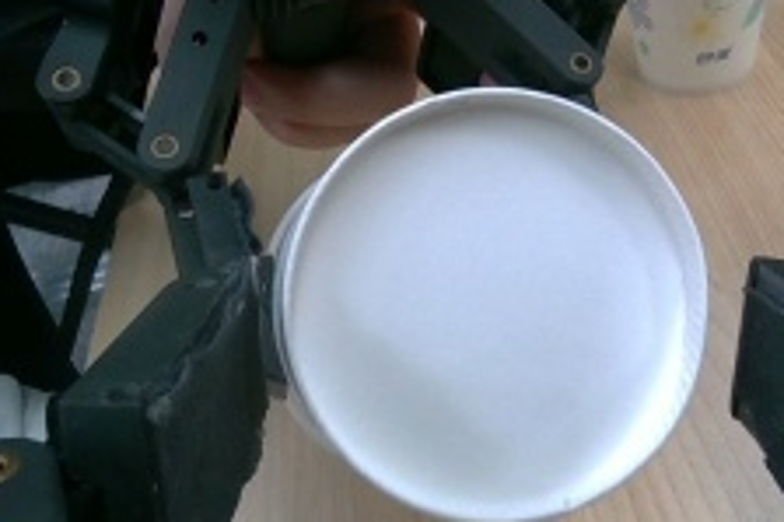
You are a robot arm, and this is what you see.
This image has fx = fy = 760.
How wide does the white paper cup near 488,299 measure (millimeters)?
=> 52
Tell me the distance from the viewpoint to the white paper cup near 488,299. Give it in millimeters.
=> 96
